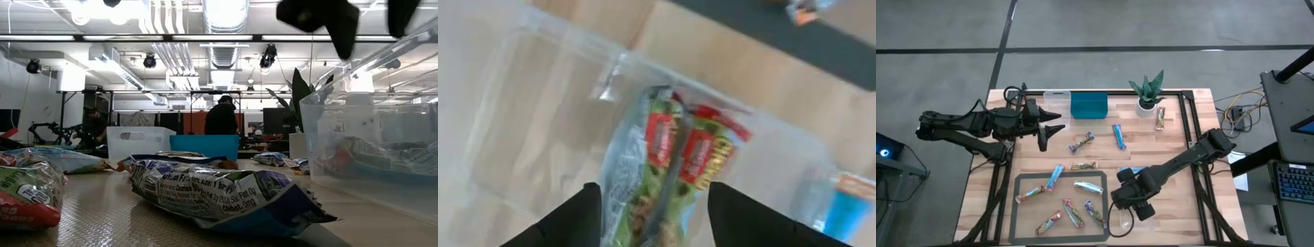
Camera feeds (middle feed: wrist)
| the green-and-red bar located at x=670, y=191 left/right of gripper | Right. |
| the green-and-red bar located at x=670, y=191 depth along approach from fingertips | 2.8 inches. |
